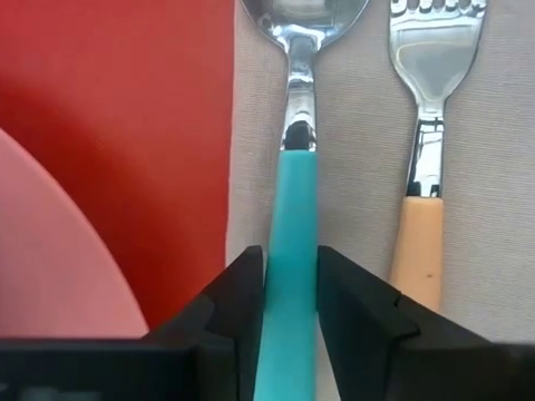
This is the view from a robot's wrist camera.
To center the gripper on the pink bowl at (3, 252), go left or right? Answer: Left, that's it.
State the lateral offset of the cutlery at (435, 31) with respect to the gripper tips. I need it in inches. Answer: 1.3 inches to the right, more or less.
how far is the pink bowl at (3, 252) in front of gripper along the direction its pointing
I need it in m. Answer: Roughly 0.013 meters.
